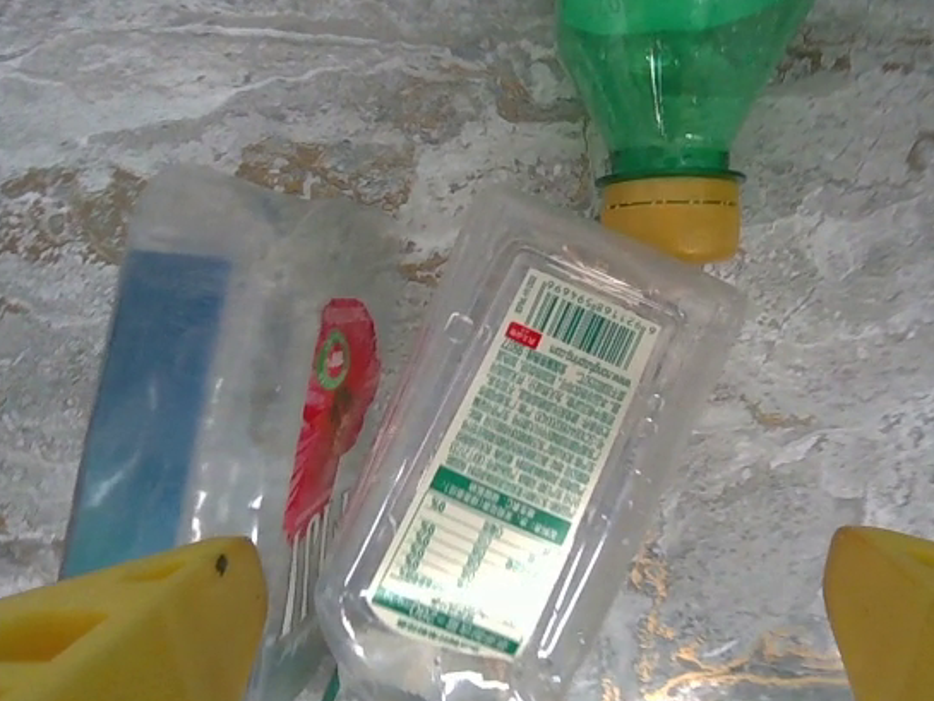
> To line the green bottle at 682,4 up horizontally with the blue-labelled bottle at 161,398 in the image, which way should it not slide, left or right?
right
> If I add a logo on one half, which half keeps it off the green bottle at 682,4, right or left?
left
